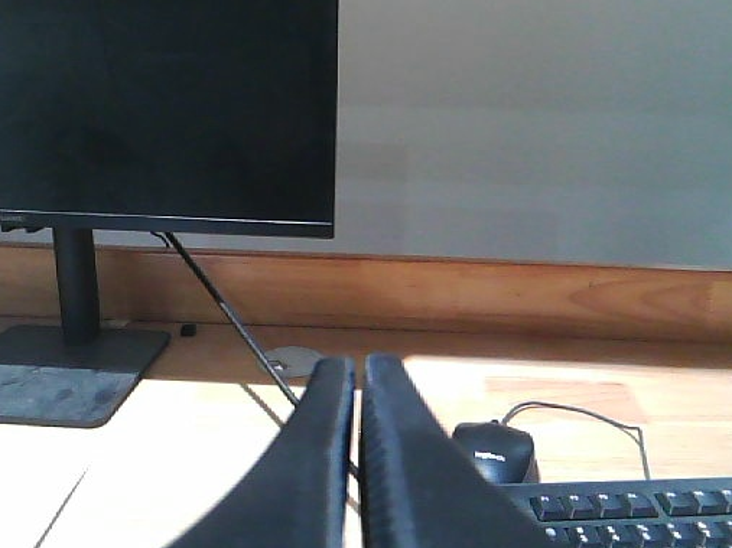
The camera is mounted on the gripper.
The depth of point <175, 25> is 55.4 centimetres.
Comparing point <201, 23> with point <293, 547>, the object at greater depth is point <201, 23>.
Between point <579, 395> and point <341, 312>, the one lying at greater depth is point <341, 312>.
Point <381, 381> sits 10.7 centimetres from the camera.
